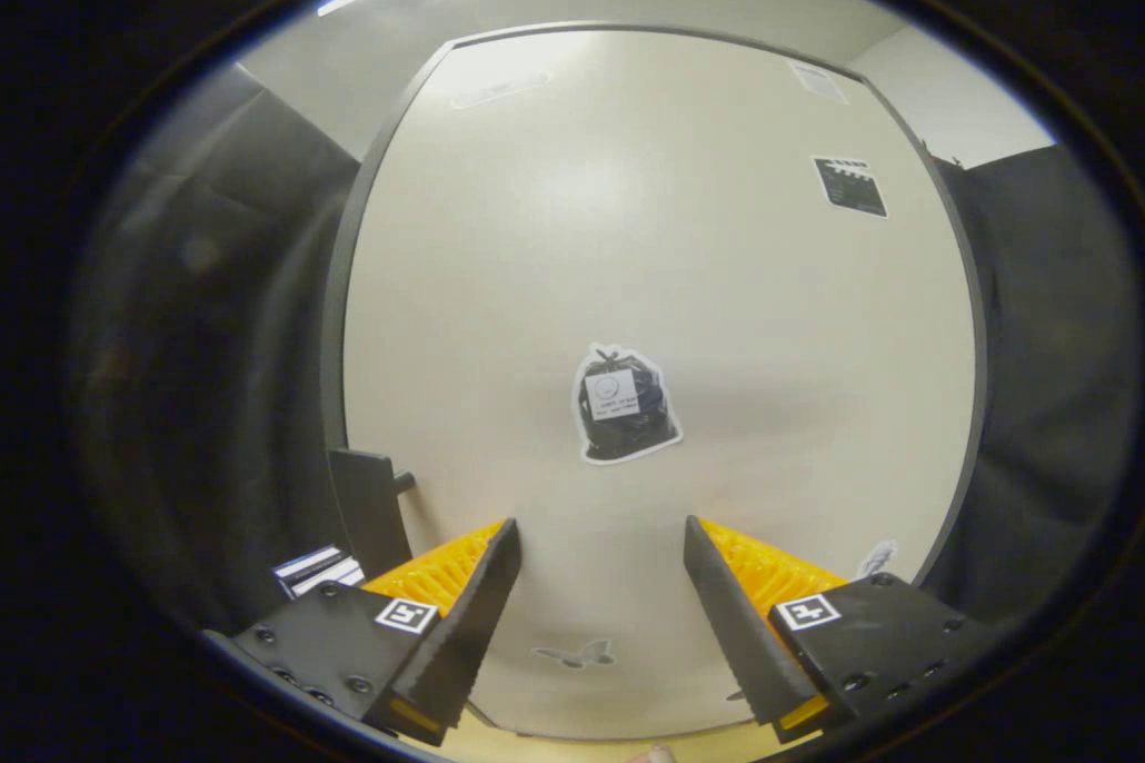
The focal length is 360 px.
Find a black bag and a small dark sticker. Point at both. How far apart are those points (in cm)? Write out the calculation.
Black bag: pixel (620, 434), depth ≈ 15.7 cm
Small dark sticker: pixel (853, 192), depth ≈ 15.6 cm
Offset across the image ≈ 21.1 cm
Depth offset = 15.7 - 15.6 = 0.1 cm
Straight-line distance = √(offset across the image² + depth offset²) = √(21.1² + 0.1²) = 21.1 cm
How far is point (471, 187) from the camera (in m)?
0.17
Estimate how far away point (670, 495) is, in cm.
15.5
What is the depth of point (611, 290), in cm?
15.9
